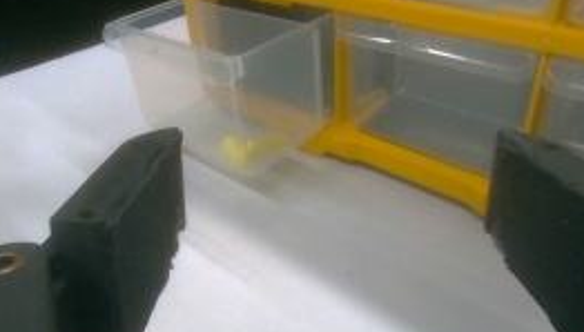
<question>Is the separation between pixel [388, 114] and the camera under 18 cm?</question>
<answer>No</answer>
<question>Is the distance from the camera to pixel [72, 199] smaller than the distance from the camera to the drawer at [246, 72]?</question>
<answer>Yes</answer>
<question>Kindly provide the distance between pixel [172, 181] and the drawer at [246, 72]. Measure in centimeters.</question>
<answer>Around 17.3 cm, point to point.</answer>
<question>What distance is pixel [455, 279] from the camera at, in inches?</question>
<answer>Somewhere near 10.1 in.</answer>
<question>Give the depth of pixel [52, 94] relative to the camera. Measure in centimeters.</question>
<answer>It's roughly 46.1 cm from the lens.</answer>
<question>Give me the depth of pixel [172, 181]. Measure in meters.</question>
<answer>Roughly 0.089 m from the viewpoint.</answer>
